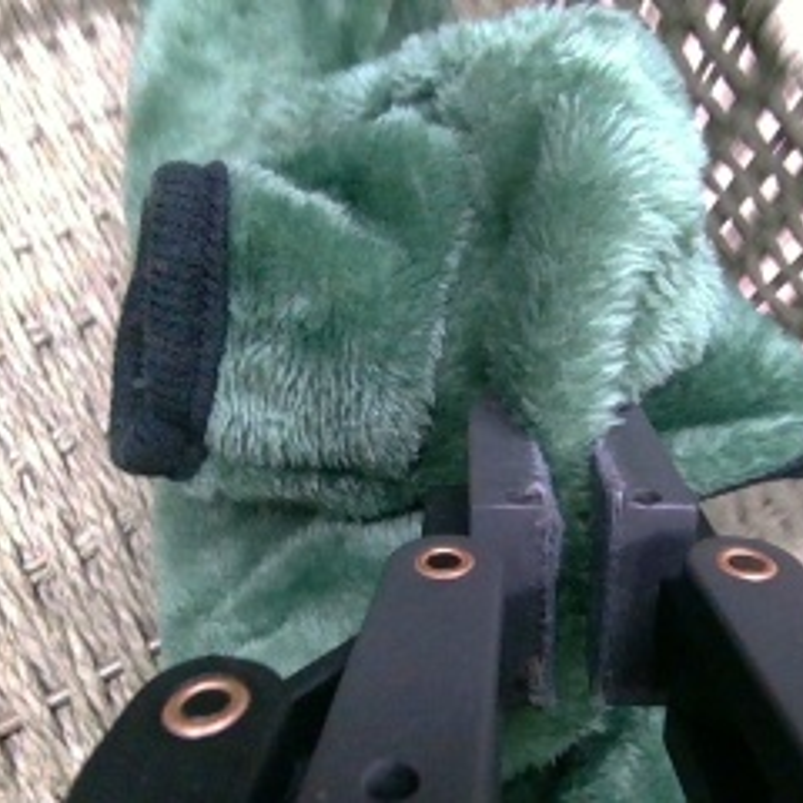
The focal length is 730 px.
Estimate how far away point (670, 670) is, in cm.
7.7
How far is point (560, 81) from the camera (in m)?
0.10
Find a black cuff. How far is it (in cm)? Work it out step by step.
Pixel: (172, 316)
Opposite edges: (147, 476), (199, 166)
Size in pixels = √((199 - 147)² + (476 - 166)²) = 314 px
Real size ≈ 4.6 cm
Depth = focal length × real size / size in pixels = 730 × 4.6 / 314 = 10.7 cm
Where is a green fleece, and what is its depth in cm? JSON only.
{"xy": [446, 286], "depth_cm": 10.4}
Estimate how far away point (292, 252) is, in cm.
10.2
